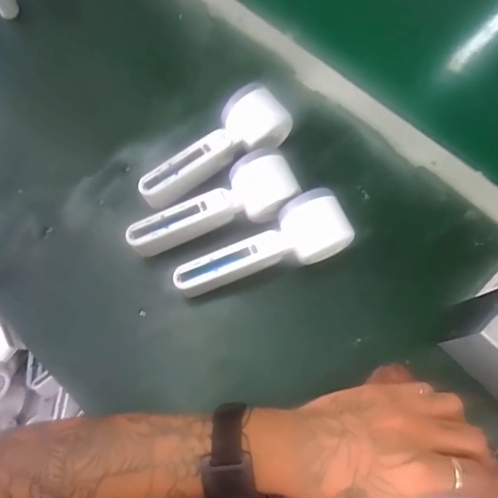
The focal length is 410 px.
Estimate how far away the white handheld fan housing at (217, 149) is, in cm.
40.9
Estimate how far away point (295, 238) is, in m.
0.362
